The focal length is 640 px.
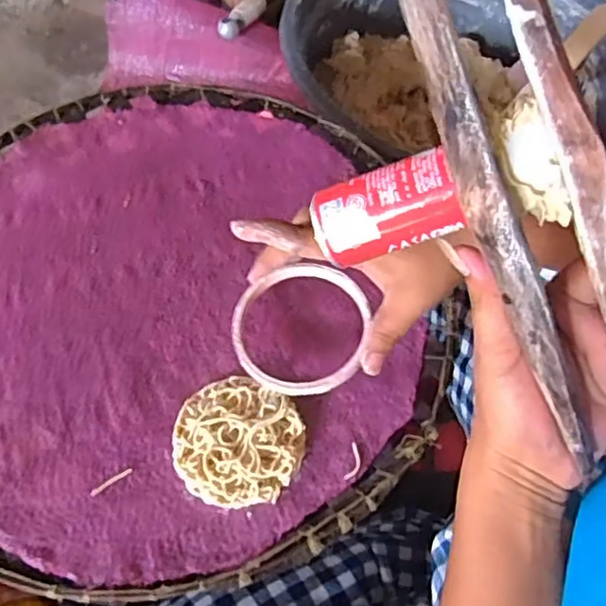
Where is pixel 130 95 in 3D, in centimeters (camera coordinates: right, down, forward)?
(-14.4, -17.6, 54.4)

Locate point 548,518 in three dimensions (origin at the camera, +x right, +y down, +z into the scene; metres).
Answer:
(0.113, 0.098, 0.292)

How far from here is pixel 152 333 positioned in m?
0.432

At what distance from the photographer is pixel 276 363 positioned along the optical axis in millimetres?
425

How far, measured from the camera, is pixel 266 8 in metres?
0.857

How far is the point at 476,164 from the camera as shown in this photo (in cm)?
21.6

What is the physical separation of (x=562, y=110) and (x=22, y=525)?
33.6 centimetres

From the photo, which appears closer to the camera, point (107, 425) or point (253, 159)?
point (107, 425)

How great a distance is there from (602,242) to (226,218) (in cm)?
30.8

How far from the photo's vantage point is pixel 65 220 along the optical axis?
0.476 metres

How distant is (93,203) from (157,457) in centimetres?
20.5

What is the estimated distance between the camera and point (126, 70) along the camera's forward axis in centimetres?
86.3

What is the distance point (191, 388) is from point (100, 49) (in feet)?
2.206

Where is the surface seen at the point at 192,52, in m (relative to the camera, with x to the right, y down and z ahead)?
(-0.145, -0.333, 0.850)

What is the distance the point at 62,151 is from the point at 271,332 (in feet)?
0.757

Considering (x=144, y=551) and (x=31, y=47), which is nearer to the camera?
(x=144, y=551)

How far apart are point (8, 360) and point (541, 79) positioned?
1.156 feet

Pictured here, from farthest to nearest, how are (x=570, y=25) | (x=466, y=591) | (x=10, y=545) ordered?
(x=570, y=25), (x=10, y=545), (x=466, y=591)

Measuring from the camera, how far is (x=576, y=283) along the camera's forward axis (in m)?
0.283

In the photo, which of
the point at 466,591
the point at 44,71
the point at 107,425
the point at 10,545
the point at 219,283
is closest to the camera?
the point at 466,591

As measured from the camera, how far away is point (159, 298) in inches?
17.56

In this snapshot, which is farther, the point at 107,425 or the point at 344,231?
the point at 107,425

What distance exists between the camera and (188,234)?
18.74 inches
